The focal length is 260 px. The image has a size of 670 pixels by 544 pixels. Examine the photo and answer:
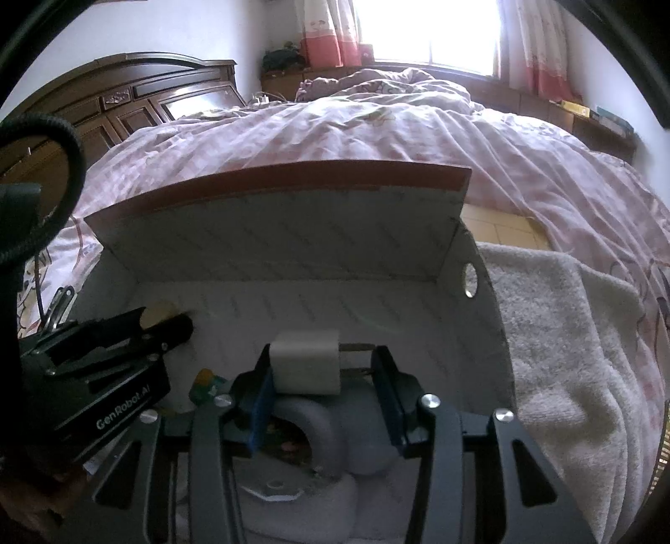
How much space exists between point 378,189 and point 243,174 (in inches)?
2.59

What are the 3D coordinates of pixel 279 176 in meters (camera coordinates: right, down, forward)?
(-0.021, -0.052, 0.113)

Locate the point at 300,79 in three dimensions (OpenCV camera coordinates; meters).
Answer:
(-0.197, -1.752, 1.648)

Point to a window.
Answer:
(423, 25)

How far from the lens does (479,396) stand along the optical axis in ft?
0.31

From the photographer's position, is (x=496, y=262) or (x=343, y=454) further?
(x=496, y=262)

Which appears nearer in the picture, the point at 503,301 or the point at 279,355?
the point at 279,355

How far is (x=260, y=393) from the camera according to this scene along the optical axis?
0.08 metres

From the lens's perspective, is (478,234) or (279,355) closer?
(279,355)

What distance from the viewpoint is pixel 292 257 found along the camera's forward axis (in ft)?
0.53

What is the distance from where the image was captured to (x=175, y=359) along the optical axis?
153 millimetres

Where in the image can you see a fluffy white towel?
(565, 334)

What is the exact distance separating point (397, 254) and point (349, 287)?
0.04 meters

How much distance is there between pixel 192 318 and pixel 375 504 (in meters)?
0.17

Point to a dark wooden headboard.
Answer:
(138, 100)

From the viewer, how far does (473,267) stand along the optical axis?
0.11 metres

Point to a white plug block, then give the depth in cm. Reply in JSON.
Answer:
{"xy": [305, 362], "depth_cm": 10.1}

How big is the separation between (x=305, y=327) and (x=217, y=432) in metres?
0.10

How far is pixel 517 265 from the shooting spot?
0.16 metres

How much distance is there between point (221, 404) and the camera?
2.90 inches

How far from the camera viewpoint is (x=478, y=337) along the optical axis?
10.4cm
